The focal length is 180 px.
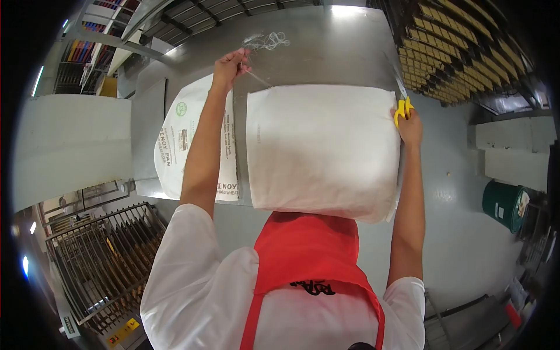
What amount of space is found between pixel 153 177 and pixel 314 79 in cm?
79.3

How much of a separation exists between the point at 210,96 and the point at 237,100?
195 millimetres

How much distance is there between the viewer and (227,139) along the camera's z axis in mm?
549

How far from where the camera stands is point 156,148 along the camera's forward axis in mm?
605

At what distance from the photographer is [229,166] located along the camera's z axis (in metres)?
0.562

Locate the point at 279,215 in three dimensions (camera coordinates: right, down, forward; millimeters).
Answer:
(-37, 113, 677)

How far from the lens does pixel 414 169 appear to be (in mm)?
341

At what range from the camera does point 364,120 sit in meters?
0.430

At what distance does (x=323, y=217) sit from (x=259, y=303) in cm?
48.6

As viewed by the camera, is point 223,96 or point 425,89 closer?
point 223,96

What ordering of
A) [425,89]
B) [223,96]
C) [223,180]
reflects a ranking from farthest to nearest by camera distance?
[425,89]
[223,180]
[223,96]

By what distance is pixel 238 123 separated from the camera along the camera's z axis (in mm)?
531

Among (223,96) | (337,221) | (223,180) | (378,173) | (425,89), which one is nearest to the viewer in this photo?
(223,96)

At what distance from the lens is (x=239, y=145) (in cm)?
54.6

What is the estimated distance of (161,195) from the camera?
69.4 centimetres

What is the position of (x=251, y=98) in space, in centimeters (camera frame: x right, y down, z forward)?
(-10.9, -24.9, 46.4)

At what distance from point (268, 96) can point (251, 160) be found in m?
0.192

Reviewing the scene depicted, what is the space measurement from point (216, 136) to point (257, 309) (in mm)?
332

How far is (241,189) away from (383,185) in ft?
1.439

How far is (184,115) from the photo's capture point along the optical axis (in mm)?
572

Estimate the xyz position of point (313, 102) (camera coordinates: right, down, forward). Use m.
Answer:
(0.063, -0.216, 0.428)

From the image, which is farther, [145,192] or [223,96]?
[145,192]
